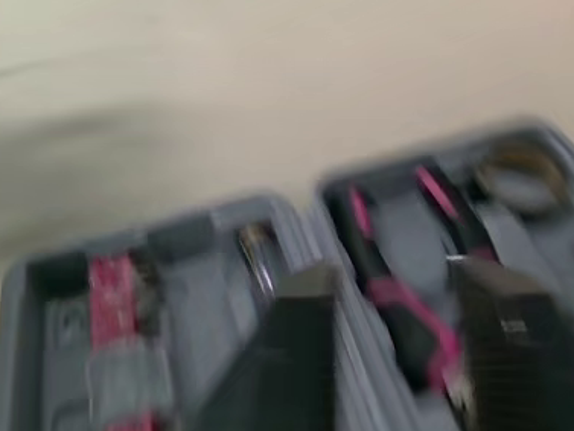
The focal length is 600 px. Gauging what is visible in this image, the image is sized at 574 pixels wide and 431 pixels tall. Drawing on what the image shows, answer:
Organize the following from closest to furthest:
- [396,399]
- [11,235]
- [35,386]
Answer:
[396,399] < [35,386] < [11,235]

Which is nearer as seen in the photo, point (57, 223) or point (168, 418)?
point (168, 418)

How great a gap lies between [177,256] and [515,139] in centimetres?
16.1

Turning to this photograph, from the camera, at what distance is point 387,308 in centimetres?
21.0

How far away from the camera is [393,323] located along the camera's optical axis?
0.675 ft

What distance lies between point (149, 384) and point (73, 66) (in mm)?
264

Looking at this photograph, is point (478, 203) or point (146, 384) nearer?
point (146, 384)

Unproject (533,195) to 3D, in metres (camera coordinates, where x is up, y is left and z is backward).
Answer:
(0.009, -0.105, -0.245)

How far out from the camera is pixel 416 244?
238 mm

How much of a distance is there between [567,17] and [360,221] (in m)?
0.238

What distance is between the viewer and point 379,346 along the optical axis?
0.654ft

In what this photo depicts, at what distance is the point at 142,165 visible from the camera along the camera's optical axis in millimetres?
319

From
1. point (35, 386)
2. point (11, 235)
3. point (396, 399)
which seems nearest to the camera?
point (396, 399)

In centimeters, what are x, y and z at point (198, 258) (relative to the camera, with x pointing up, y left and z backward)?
(-1.8, 3.7, -25.5)

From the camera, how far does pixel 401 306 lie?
20.9cm

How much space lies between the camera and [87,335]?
237 mm

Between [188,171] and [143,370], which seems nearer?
[143,370]

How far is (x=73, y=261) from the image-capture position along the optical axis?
9.93 inches

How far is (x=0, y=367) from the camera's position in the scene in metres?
0.221

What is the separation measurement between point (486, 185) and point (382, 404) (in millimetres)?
113

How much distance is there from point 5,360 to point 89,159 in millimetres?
134

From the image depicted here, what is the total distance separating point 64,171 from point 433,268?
8.03 inches

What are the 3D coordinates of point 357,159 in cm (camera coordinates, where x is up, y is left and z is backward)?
(2.8, -3.5, -29.6)
